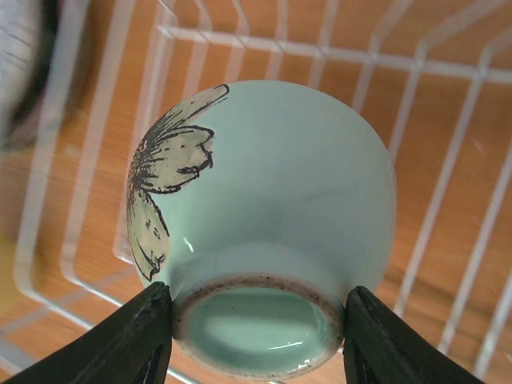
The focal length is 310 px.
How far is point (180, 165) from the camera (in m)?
0.098
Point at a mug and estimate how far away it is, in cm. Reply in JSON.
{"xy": [262, 199], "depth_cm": 8.9}
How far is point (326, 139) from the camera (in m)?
0.100
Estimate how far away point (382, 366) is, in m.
0.069
